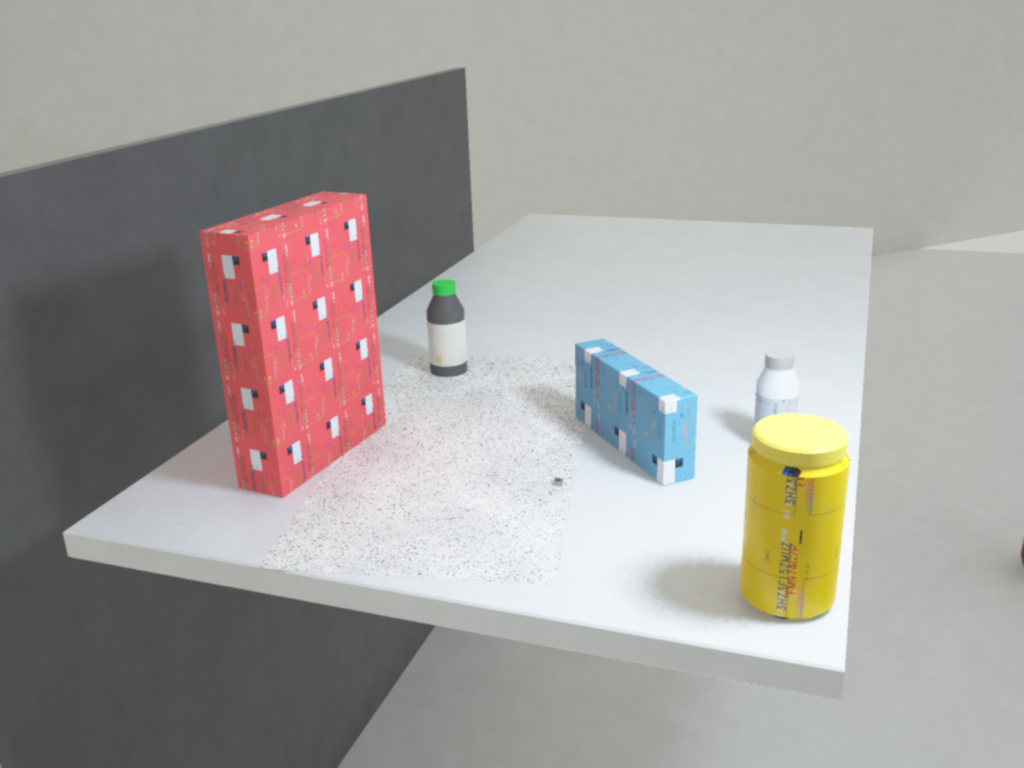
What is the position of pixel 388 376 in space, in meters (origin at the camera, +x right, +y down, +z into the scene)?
(-0.162, -0.010, 1.305)

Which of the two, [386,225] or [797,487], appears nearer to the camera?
[797,487]

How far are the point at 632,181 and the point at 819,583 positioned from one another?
3.721 metres

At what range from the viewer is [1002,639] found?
2159 millimetres

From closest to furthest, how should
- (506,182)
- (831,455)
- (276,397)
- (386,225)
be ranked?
(831,455) → (276,397) → (386,225) → (506,182)

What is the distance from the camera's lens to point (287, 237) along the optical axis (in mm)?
952

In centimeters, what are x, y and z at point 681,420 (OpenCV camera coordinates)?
(16.6, 3.6, 97.9)

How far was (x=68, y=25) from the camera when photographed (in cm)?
326.1

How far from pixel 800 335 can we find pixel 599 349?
0.427 metres

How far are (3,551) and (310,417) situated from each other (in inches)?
14.55

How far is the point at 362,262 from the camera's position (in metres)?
1.072

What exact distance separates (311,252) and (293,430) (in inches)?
7.04

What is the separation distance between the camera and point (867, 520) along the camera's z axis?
2644 mm

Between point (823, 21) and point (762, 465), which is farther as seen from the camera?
point (823, 21)

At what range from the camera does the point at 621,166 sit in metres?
4.286

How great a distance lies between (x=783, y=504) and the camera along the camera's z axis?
746mm

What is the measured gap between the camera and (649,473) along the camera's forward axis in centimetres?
102.0
